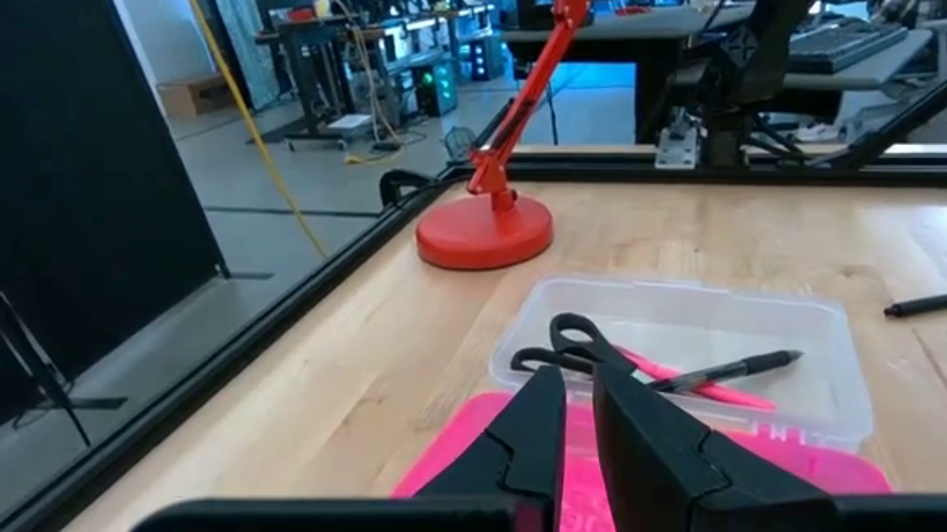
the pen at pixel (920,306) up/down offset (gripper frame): 0.096 meters down.
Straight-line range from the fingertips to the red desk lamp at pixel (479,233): 0.447 meters.
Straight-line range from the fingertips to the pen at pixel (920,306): 0.420 meters.
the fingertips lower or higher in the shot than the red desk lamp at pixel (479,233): Lower.
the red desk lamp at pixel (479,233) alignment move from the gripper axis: 0.059 meters to the left; 0.077 meters down.
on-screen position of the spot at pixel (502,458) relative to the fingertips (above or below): Below.
